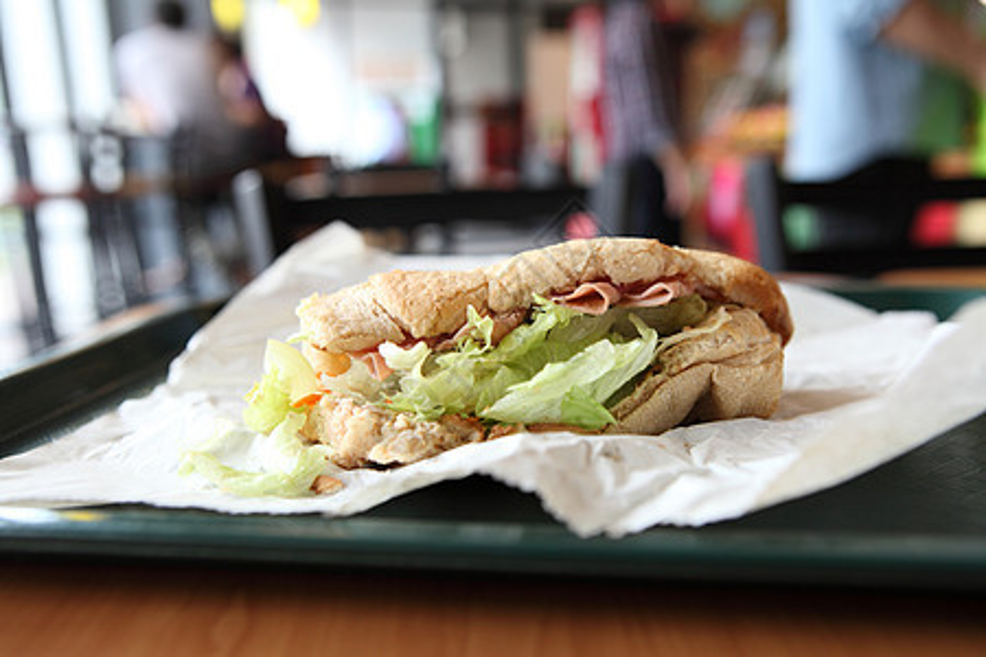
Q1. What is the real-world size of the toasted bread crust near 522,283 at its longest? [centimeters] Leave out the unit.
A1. 14.3

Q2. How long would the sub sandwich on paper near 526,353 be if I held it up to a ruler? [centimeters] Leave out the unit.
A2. 16.7

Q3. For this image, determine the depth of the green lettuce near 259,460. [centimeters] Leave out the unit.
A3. 34.6

